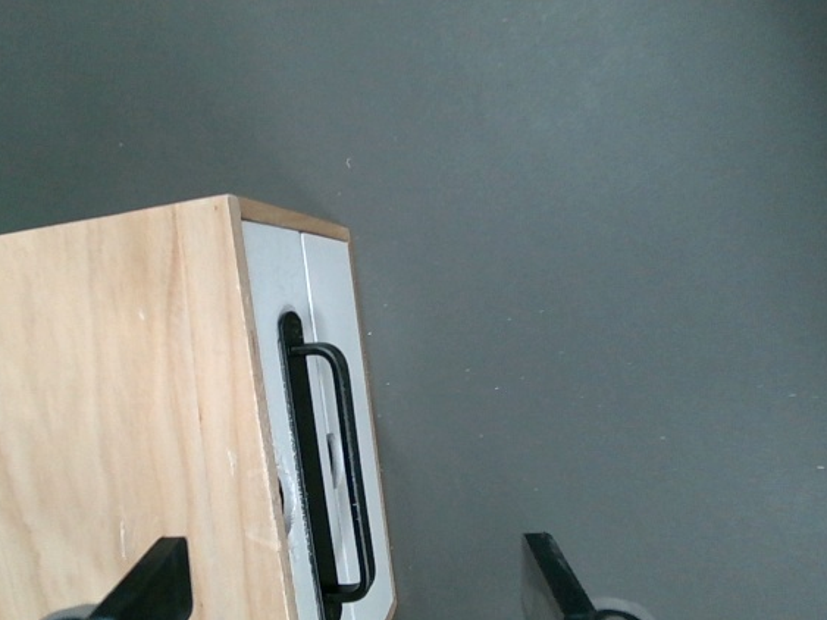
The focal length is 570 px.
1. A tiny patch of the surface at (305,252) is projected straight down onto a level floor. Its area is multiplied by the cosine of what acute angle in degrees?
89 deg
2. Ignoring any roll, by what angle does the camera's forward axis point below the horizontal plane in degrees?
79 deg
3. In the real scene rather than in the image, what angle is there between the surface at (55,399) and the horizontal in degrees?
1 deg
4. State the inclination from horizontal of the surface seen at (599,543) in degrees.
0 deg
